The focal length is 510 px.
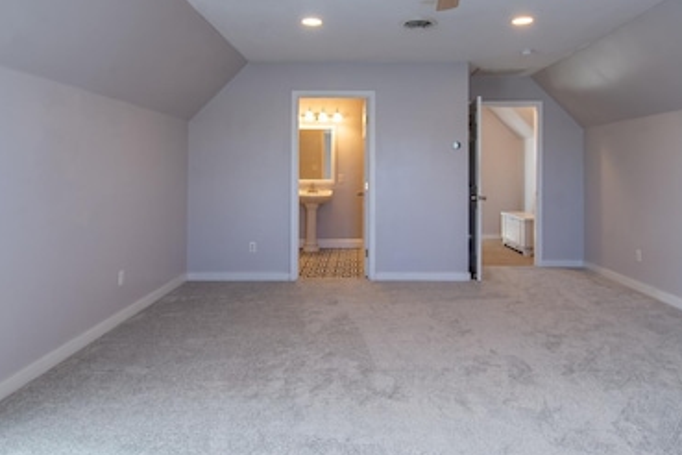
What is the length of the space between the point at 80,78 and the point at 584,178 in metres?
5.40

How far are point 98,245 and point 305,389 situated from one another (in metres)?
1.93

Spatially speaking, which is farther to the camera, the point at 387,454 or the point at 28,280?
the point at 28,280

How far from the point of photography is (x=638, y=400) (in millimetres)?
2702

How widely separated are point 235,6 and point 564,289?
13.2ft

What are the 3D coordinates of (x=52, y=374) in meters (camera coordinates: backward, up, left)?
(-3.24, -0.83, 1.67)

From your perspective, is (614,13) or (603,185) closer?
(614,13)

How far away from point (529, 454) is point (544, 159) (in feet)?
14.7

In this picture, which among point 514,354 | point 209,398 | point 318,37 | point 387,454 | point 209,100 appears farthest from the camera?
point 209,100

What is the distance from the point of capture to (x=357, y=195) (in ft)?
25.6

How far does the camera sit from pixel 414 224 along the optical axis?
5476mm

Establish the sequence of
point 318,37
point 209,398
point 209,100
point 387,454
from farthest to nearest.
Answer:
1. point 209,100
2. point 318,37
3. point 209,398
4. point 387,454

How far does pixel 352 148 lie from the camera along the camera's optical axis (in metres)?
7.74

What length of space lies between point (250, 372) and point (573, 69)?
425 cm

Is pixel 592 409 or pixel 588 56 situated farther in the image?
pixel 588 56

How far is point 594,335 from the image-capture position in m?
3.71

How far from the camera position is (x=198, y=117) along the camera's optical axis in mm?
5458

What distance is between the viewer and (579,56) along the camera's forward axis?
4.66m

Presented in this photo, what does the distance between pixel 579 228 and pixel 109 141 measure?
5.21 meters

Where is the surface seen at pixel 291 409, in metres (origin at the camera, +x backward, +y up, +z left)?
(-2.74, -0.90, 0.24)

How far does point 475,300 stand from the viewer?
4.72 metres

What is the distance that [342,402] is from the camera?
9.17 ft

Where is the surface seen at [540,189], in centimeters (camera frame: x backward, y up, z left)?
(-604, 48, -248)
